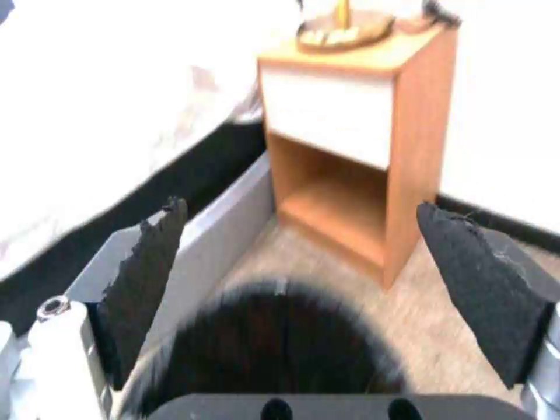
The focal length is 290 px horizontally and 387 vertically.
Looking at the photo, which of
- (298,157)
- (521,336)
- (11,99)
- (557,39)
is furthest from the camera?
(298,157)

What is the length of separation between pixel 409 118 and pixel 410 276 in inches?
13.13

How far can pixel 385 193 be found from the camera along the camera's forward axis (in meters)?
0.888

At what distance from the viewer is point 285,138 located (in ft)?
2.868

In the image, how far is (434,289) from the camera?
720mm

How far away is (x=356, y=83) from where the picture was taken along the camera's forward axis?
568mm

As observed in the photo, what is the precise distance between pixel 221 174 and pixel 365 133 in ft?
1.320

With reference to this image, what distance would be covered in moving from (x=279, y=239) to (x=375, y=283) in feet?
1.037

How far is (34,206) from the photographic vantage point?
0.498m

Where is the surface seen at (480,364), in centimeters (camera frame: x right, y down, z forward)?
(41.8, 24.3, 58.4)

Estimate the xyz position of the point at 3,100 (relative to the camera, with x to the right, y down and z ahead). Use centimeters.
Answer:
(-45.1, -13.4, 45.8)

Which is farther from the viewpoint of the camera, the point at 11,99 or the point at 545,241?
the point at 545,241

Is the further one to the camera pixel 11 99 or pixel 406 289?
pixel 406 289

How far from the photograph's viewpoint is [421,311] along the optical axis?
68.5cm

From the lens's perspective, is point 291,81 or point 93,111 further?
point 291,81

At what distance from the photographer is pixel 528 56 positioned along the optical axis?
2.055 feet

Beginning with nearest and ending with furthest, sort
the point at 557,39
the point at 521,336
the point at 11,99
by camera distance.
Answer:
1. the point at 521,336
2. the point at 11,99
3. the point at 557,39

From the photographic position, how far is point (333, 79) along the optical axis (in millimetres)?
598

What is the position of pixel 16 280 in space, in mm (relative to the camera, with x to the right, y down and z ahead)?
(-494, 99, 523)

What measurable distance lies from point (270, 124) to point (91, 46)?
0.431m

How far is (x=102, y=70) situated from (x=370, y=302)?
712 millimetres

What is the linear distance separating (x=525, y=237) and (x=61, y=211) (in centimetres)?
110.1

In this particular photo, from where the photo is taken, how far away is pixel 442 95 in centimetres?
70.4
